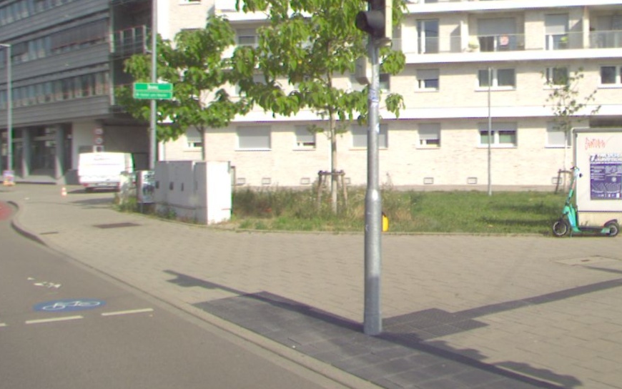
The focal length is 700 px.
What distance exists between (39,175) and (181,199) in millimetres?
43124

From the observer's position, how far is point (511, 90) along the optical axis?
124ft

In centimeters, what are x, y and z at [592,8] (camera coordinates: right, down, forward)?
(1548, -983, 3653)

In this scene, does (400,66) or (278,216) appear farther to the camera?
(278,216)

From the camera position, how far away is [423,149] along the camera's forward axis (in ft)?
132

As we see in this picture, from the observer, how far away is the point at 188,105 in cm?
2319

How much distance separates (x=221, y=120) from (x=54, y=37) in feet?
115

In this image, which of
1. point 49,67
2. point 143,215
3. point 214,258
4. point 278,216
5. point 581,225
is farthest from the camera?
point 49,67

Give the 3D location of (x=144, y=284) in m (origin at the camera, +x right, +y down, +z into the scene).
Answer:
(-2.15, 1.12, 9.75)

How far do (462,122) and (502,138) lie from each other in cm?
242

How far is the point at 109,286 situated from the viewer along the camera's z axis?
9.64 m

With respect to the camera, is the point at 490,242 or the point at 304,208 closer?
the point at 490,242

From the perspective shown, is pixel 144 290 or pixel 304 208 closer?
pixel 144 290

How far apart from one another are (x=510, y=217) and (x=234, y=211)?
7393 mm

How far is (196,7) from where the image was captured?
143 feet

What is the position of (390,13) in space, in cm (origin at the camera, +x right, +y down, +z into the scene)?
(71, -154, 616)

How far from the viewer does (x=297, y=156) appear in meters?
42.6

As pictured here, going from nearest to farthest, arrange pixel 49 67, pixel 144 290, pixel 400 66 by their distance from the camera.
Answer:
pixel 144 290, pixel 400 66, pixel 49 67

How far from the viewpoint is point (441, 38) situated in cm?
3897

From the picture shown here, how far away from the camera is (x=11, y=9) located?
195 feet

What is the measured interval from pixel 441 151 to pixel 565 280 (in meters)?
32.0

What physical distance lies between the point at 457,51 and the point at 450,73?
1.32 m

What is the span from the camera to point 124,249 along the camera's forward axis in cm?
1308
